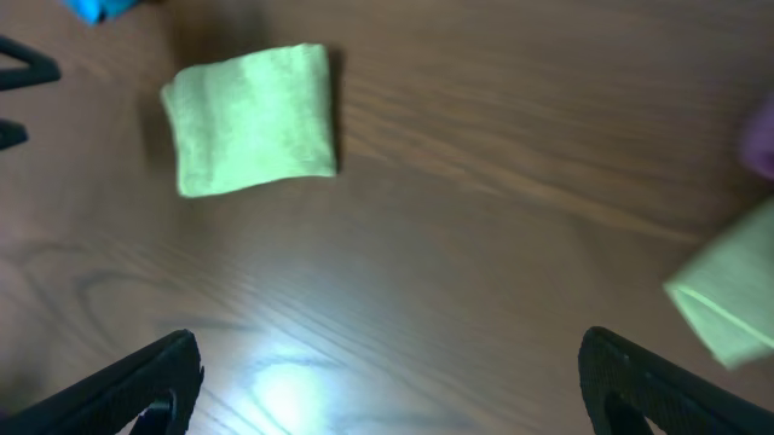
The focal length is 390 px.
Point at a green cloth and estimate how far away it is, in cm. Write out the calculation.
Position in the image: (246, 103)
Opposite edges: (173, 132), (330, 108)
Apparent size = √((330 - 173)² + (132 - 108)²) = 159 px
True size ≈ 15.1 cm
Depth = focal length × true size / apparent size = 390 × 15.1 / 159 = 37.0 cm
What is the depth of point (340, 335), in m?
0.338
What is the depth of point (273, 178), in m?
0.346
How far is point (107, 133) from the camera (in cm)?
42.8
